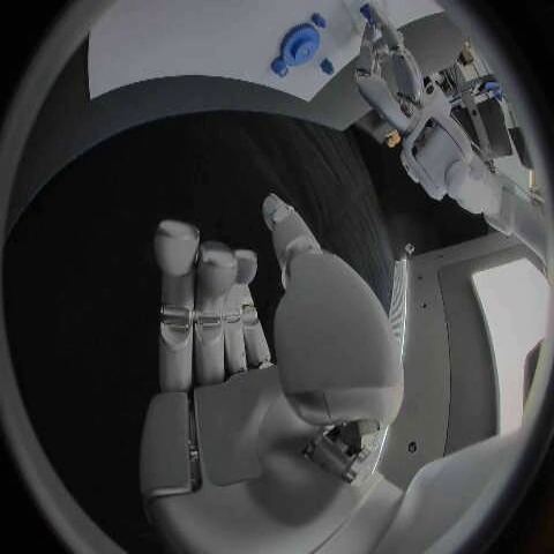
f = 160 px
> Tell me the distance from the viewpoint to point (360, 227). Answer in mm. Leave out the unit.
1352
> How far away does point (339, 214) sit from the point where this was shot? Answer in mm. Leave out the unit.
1148
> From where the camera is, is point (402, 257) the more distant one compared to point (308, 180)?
Yes.
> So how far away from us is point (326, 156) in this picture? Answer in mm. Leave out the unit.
1070
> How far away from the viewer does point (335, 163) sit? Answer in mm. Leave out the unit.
1144
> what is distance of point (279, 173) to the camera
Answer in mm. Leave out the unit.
826
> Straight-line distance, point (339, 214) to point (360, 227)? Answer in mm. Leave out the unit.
379
